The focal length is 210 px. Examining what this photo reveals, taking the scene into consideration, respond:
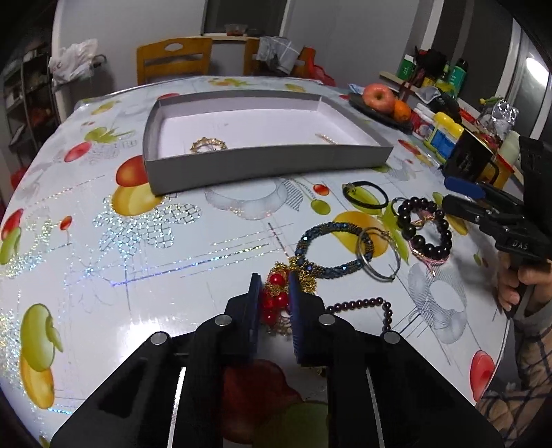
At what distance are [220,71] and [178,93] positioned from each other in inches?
37.21

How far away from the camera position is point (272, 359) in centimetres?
10.4

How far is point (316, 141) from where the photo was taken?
27.7 cm

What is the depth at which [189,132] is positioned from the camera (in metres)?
0.24

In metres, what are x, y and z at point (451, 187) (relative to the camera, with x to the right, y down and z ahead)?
(0.218, -0.050, 0.195)

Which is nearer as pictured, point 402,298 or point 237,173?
point 402,298

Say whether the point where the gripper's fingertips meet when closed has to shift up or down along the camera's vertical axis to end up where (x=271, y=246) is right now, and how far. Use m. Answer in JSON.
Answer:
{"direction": "up", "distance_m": 0.021}

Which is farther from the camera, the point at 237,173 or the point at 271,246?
the point at 237,173

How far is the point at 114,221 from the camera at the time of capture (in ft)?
0.46

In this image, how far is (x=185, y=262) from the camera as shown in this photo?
13.3 cm

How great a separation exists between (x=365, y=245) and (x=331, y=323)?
11.3 cm

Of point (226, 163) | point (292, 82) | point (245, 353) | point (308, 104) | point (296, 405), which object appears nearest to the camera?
point (245, 353)

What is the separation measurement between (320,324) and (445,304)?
6.20 inches

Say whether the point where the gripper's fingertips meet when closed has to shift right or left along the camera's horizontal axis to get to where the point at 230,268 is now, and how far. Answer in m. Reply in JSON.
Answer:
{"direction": "left", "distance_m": 0.030}

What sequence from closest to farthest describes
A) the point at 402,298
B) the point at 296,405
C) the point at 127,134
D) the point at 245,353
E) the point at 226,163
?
the point at 245,353
the point at 296,405
the point at 402,298
the point at 226,163
the point at 127,134

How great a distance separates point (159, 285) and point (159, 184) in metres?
0.09

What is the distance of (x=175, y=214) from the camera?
0.518 ft

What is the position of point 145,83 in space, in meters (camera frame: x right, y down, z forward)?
(-0.713, -0.786, 0.785)

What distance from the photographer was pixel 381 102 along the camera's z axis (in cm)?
40.4

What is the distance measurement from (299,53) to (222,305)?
1.36m

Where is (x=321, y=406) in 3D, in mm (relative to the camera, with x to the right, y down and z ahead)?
(26, 102, 87)

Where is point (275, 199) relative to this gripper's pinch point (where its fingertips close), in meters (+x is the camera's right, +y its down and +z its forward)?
(0.000, -0.061, 0.058)

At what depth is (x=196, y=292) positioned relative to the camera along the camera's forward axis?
12.2 cm

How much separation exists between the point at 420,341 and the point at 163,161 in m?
0.24

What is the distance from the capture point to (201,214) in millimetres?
163

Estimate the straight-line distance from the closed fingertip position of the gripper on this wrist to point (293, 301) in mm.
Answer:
37

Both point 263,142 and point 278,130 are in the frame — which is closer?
point 263,142
